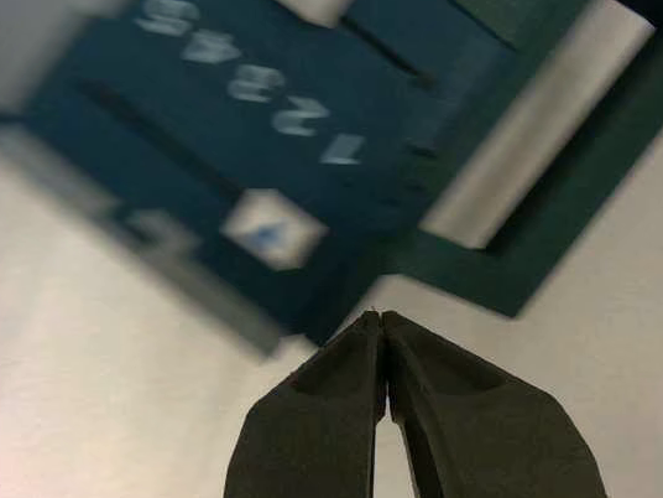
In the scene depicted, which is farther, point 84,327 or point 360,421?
point 84,327

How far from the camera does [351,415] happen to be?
0.272 feet

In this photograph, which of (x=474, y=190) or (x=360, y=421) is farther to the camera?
(x=474, y=190)

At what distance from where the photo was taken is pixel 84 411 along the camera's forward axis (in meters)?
0.248

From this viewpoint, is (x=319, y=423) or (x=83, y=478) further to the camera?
(x=83, y=478)

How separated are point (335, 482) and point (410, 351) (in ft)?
0.137

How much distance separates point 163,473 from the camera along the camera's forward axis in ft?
0.815

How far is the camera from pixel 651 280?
23.8cm

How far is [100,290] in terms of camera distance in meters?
0.244

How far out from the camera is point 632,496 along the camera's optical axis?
244 mm

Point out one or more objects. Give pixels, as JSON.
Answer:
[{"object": "box", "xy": [245, 102]}]

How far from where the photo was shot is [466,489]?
72 millimetres

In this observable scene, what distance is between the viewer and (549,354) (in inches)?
9.49

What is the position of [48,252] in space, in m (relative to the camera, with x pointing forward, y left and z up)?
(0.244, 0.127, -0.001)

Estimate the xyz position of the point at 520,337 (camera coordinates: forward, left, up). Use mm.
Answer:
(241, -86, -40)

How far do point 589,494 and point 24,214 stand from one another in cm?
24.9

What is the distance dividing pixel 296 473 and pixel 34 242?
219 millimetres
